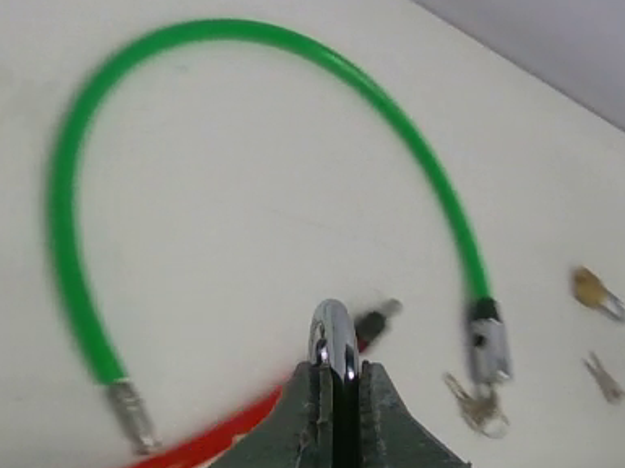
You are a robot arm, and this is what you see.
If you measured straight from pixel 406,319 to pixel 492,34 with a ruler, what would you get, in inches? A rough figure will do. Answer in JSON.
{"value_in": 14}

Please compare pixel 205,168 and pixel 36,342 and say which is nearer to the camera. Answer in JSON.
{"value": "pixel 36,342"}

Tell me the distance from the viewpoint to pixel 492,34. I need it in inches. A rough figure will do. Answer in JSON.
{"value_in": 25}

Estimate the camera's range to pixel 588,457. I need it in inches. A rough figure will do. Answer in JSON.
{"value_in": 18}

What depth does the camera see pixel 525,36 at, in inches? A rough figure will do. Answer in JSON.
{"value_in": 25}

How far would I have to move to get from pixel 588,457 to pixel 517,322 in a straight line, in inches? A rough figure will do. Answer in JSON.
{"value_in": 4}

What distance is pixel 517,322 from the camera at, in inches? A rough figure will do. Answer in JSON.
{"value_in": 18}

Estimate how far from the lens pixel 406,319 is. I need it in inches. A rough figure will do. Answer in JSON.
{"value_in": 16}

